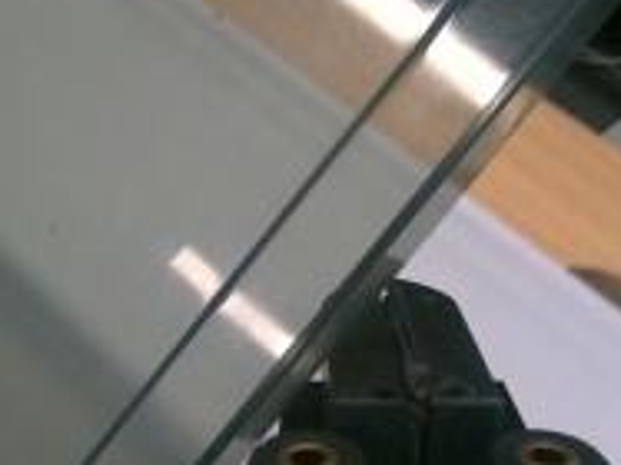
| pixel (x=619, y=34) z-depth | 171 cm |
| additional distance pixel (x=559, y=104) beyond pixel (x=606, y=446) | 133 cm |
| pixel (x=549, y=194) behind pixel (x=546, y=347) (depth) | 7 cm |
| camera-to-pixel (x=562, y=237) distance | 24 cm |
